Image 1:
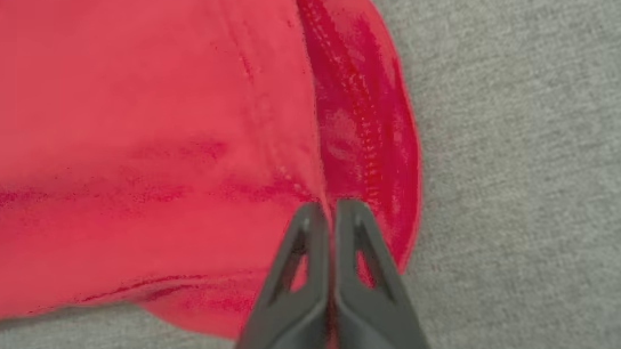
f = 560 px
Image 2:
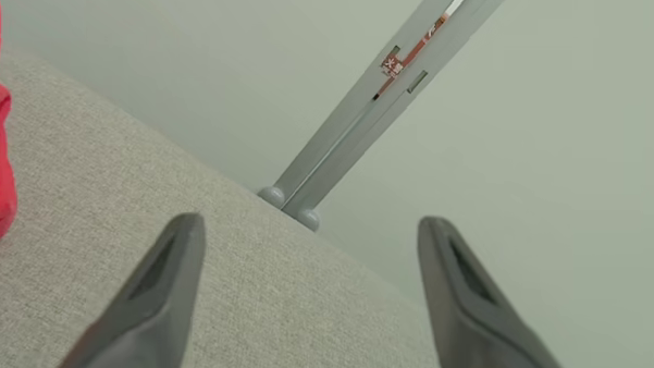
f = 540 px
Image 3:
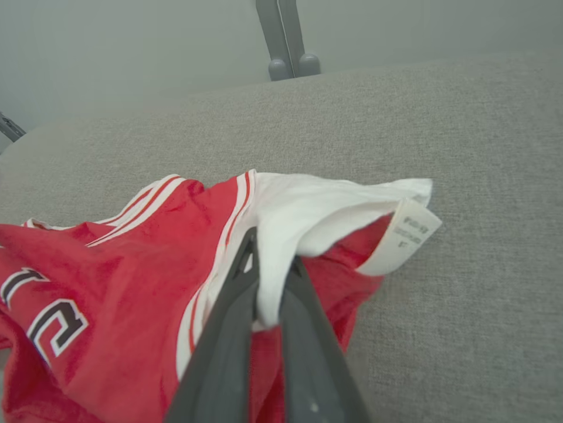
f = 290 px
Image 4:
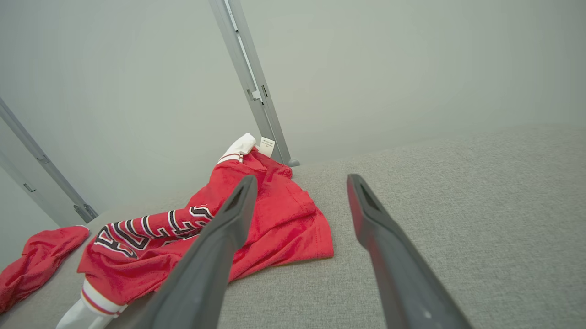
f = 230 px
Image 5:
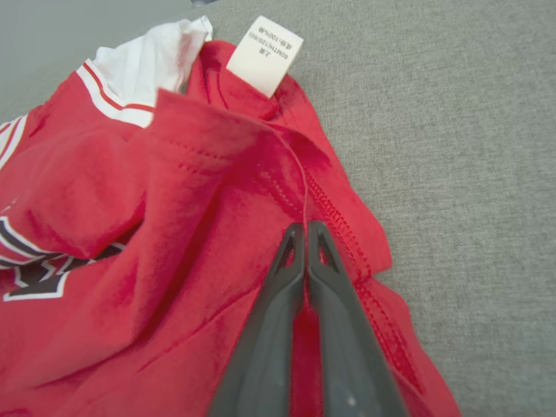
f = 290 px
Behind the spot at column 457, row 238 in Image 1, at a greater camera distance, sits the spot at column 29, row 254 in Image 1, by 1.7 inches.
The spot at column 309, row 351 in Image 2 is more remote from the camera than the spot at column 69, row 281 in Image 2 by 3.1 inches.
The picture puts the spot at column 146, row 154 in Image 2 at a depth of 15.5 inches.
